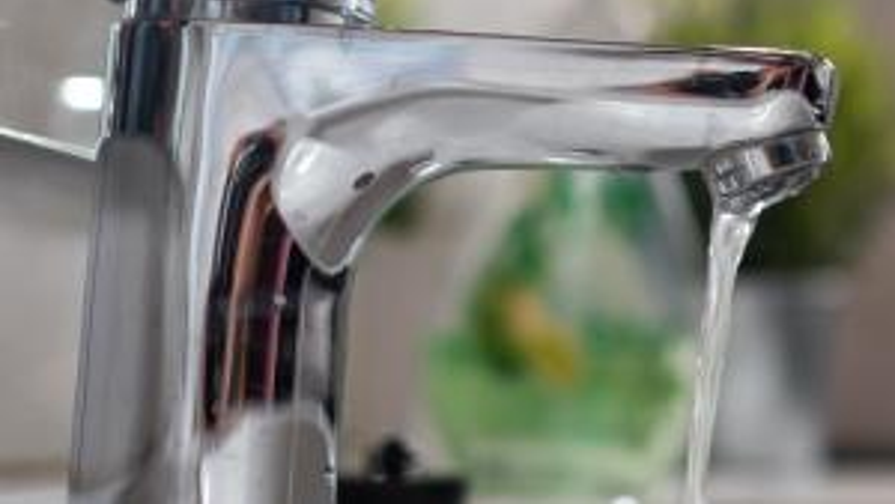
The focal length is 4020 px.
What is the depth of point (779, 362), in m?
1.738
